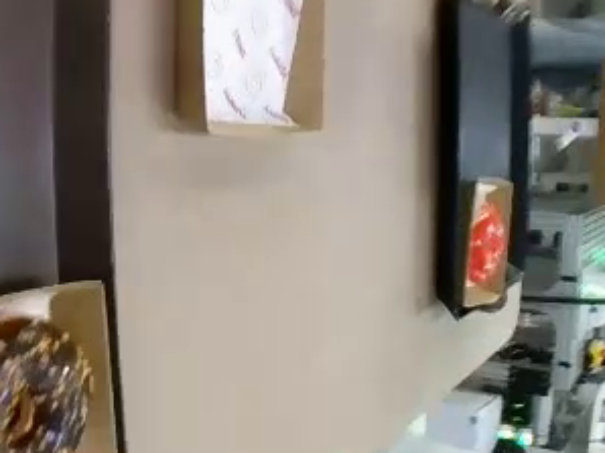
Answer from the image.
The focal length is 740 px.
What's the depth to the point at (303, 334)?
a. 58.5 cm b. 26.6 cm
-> a
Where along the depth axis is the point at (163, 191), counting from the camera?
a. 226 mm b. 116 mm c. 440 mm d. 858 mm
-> c
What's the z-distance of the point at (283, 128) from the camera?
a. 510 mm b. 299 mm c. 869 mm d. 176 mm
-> a
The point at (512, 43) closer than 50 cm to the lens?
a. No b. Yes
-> a
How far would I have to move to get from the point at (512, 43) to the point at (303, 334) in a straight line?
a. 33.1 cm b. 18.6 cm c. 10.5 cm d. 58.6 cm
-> d
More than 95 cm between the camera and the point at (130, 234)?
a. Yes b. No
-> b
